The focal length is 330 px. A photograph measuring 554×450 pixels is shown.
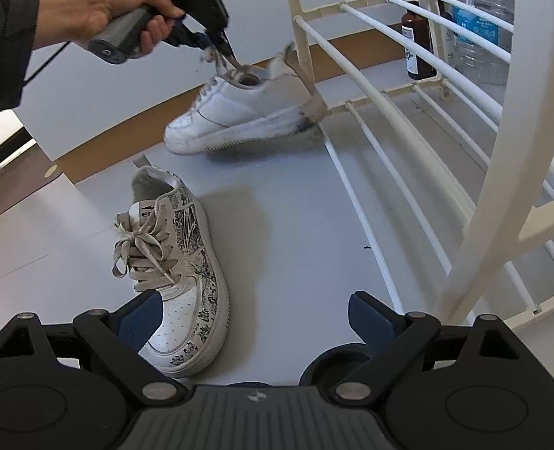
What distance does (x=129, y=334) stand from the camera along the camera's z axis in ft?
0.315

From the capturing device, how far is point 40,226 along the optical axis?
23.98 inches

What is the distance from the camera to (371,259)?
0.372m

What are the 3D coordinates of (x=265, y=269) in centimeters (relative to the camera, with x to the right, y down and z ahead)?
(-1.4, 5.5, 40.2)

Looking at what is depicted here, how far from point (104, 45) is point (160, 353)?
0.319 meters

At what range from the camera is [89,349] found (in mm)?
68

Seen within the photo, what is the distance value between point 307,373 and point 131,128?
1.971ft

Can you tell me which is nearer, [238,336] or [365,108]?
[238,336]

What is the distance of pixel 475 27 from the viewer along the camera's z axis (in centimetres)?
43.5

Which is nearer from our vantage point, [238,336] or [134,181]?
[238,336]

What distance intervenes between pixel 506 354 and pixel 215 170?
53.3 cm

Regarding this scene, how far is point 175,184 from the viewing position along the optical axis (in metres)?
0.433

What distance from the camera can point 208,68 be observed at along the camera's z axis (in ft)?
1.899

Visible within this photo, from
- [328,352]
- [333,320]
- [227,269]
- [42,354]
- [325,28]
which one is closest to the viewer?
[42,354]

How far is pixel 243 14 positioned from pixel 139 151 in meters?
0.375

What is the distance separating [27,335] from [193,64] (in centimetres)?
61.2

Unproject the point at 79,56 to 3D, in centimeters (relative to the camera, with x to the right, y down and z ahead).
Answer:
(-38.0, -32.8, 48.2)

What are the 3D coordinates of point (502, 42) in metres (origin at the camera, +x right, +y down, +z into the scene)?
(0.433, -0.336, 0.430)

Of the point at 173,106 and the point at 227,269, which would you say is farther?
the point at 173,106

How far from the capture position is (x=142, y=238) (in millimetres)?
352

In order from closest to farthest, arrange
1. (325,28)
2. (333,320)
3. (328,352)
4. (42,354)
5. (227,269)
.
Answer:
(42,354) → (328,352) → (333,320) → (227,269) → (325,28)

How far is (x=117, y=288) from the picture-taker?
424 millimetres

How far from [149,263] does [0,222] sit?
76.4 centimetres
